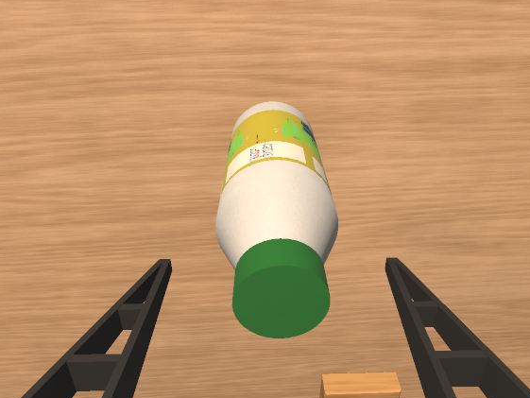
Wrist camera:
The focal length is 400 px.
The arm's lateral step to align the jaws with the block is 2.5 inches to the right.
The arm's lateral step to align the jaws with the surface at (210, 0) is 1.3 inches to the left.
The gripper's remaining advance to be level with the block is 3.6 inches.
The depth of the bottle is 5.3 inches.
